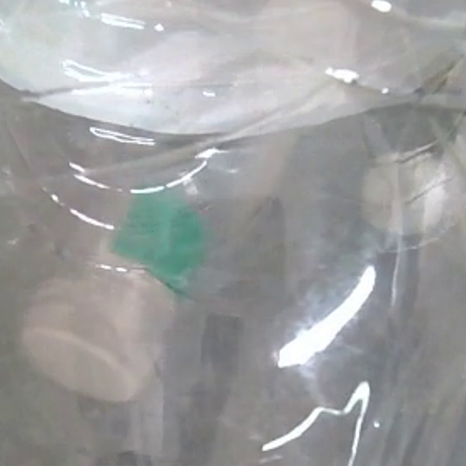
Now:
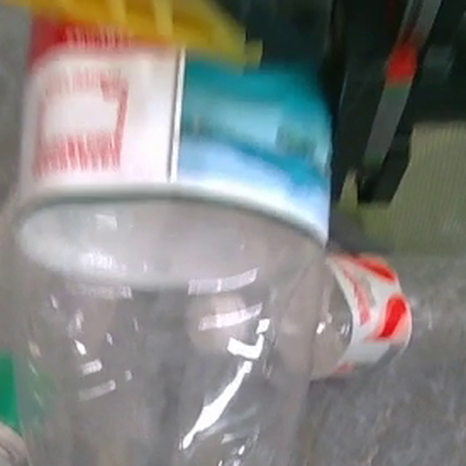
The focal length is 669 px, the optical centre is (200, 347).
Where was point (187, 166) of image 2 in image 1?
moved
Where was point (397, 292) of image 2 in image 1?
out of view
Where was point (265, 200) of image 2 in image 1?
moved
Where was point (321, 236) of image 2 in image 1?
moved
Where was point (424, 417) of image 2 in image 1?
out of view
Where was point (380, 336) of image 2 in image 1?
out of view
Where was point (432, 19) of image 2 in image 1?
out of view
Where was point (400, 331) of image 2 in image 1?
out of view
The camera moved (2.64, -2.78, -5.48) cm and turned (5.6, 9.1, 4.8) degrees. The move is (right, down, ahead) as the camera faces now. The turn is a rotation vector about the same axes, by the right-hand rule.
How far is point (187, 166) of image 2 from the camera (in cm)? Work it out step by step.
Same point in image 1: it moved, so can't triangulate
Estimated depth ≈ 12.9 cm
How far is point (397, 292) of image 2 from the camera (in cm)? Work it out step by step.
Same point in image 1: out of view, so can't triangulate
Estimated depth ≈ 37.5 cm
